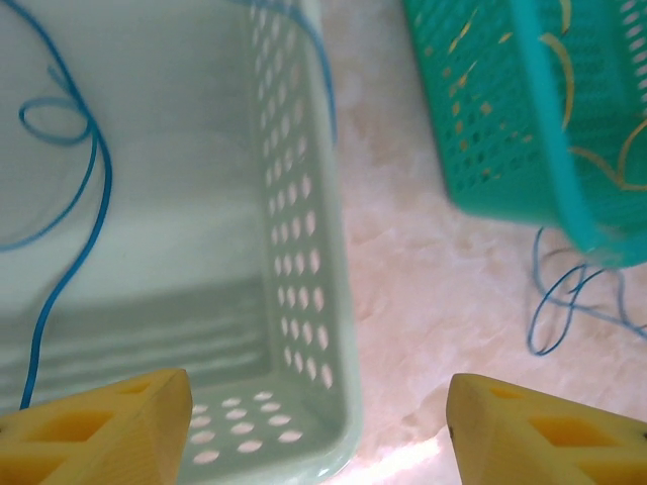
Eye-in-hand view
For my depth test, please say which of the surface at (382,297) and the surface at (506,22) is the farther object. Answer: the surface at (382,297)
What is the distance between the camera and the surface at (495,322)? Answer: 26.4 cm
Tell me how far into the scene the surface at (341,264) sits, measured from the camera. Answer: 14.1 cm
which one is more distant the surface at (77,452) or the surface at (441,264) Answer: the surface at (441,264)
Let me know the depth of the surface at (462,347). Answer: 25.3 cm
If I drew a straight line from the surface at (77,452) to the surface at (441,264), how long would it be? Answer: 22.7 cm
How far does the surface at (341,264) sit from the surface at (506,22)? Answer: 11.6 cm
